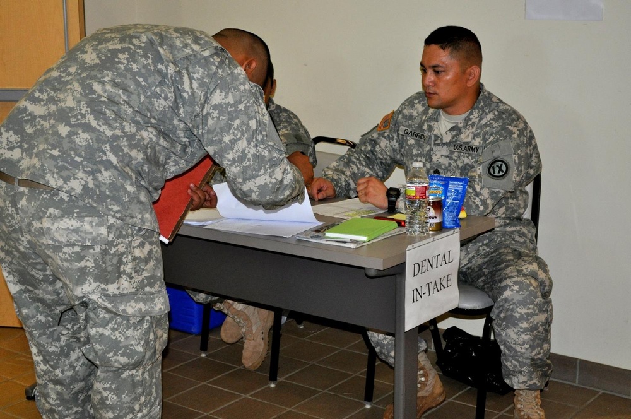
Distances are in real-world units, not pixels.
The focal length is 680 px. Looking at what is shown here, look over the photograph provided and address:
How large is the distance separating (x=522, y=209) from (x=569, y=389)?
860 mm

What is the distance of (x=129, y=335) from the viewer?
1716 millimetres

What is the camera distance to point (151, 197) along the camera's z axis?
181 centimetres

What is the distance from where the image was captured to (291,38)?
3660 mm

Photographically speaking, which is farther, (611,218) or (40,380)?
(611,218)

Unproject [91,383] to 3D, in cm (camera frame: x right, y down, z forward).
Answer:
(-66, 51, 200)

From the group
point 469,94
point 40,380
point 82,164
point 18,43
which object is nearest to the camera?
point 82,164

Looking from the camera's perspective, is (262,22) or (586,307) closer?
(586,307)

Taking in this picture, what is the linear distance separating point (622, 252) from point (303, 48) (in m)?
1.87

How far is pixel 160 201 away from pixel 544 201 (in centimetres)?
177

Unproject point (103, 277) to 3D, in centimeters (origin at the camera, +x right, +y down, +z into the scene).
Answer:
(-52, 17, 167)

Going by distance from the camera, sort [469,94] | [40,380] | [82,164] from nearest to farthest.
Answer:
1. [82,164]
2. [40,380]
3. [469,94]

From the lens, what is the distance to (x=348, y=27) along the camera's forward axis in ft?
11.3

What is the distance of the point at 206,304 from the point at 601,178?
189 cm

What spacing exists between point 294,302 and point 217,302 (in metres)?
1.12

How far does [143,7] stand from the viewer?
4.22m

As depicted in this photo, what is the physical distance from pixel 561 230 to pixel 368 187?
3.38ft

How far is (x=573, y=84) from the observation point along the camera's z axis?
9.41 ft

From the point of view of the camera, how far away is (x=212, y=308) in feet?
11.5

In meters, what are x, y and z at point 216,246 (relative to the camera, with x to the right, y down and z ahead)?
(-0.34, 0.13, 2.35)

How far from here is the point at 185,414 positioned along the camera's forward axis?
2.75m

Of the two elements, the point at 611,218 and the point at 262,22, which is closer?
the point at 611,218

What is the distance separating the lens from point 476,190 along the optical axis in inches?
99.5
